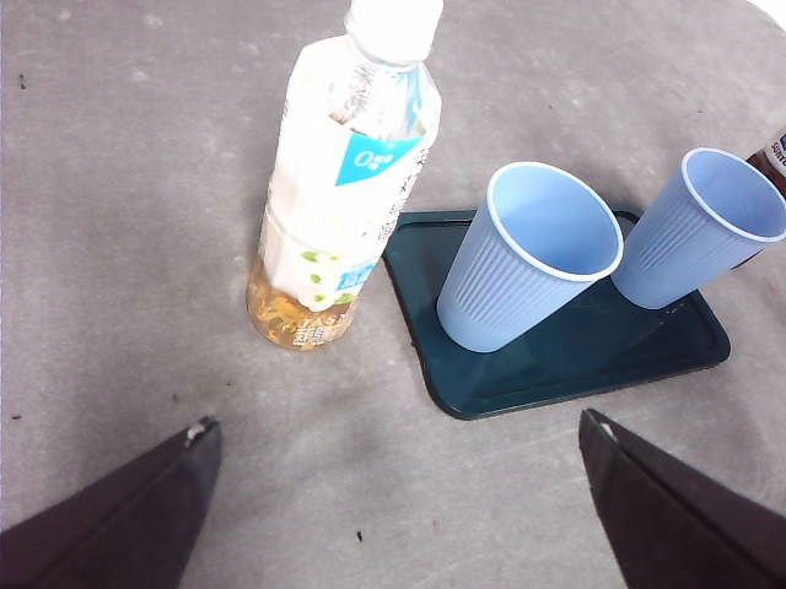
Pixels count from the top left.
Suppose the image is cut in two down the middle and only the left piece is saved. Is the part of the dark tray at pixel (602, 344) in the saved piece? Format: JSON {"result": "no"}
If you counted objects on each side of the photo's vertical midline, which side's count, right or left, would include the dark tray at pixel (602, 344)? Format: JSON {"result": "right"}
